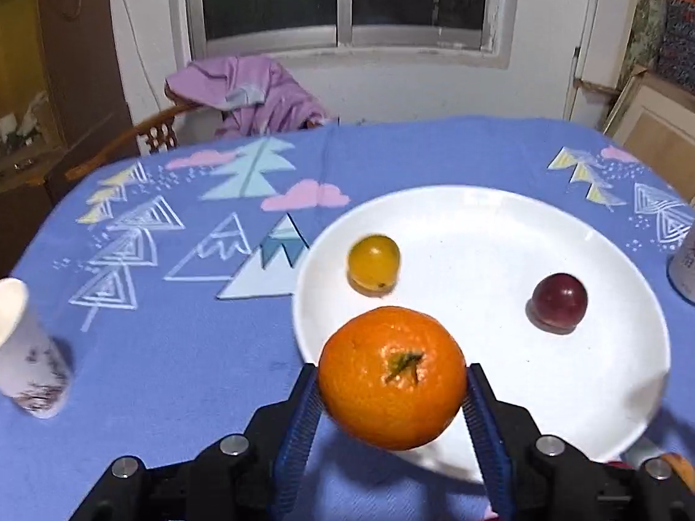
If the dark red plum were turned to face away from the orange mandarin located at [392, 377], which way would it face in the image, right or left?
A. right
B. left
A
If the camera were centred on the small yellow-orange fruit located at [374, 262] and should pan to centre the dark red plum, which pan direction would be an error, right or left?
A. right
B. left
B
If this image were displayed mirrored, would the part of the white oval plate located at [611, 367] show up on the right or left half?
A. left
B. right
A
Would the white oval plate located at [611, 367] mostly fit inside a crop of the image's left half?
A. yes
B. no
B
